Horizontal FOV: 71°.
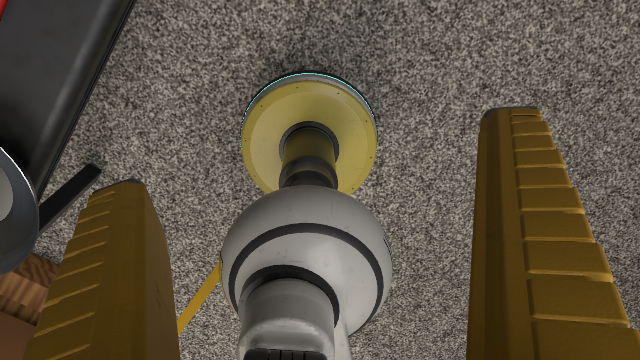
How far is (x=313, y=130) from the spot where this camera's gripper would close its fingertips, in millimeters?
1244

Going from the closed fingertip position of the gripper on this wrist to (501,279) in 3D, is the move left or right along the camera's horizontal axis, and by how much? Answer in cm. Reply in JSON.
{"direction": "right", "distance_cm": 3.4}

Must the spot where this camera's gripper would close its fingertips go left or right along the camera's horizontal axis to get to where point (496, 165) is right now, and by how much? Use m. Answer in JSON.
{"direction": "right", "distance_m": 0.048}

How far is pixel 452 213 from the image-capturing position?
188.8 centimetres

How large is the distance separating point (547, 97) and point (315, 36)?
898 millimetres

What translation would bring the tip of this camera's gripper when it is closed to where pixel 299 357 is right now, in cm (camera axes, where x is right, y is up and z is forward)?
(-2.6, -24.6, 45.0)

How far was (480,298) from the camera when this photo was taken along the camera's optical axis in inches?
3.08

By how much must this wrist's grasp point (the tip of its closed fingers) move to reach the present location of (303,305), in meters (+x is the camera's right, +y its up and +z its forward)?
(-0.023, -0.194, 0.521)

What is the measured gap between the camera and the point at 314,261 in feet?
2.477

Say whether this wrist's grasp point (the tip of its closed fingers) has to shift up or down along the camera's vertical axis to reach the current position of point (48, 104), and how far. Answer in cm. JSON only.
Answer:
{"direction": "up", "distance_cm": 13.5}

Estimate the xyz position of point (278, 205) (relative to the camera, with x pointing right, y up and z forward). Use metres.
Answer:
(-0.073, -0.045, 0.791)

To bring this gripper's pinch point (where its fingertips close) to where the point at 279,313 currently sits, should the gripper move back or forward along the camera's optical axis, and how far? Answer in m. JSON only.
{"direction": "forward", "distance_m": 0.498}

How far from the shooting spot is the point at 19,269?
183.0 cm

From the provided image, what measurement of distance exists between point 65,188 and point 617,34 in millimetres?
2024

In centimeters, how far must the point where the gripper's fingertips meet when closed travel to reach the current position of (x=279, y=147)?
129.8

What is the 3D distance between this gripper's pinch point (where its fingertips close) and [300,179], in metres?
0.960

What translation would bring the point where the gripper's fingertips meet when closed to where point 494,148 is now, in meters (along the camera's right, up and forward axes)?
(0.052, 0.008, -0.041)

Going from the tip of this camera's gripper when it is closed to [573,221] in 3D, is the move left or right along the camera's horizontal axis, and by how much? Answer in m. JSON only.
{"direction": "right", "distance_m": 0.052}

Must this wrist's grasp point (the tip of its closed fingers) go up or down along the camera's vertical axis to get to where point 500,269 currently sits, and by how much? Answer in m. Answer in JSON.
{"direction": "down", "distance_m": 0.017}

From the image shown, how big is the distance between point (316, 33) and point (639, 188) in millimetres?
1468
